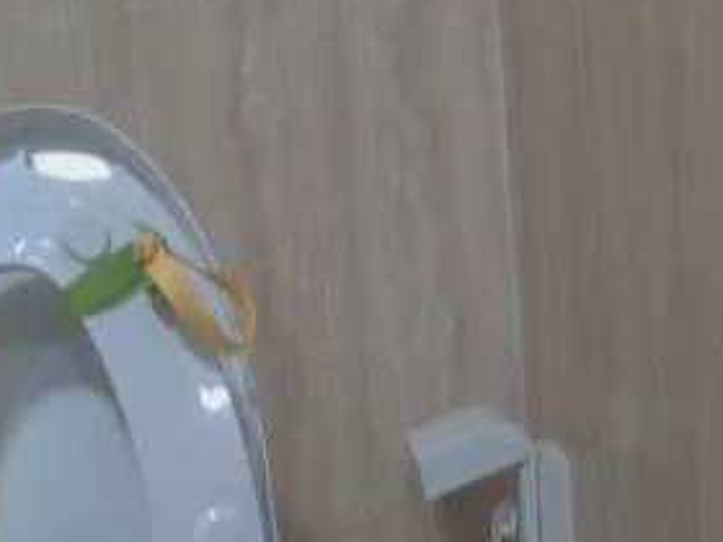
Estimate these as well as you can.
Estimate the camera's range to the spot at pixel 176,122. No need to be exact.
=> 96cm
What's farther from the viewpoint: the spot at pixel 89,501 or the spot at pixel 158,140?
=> the spot at pixel 158,140
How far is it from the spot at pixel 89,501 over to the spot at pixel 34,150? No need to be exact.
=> 23cm
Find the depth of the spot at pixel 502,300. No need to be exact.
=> 100cm
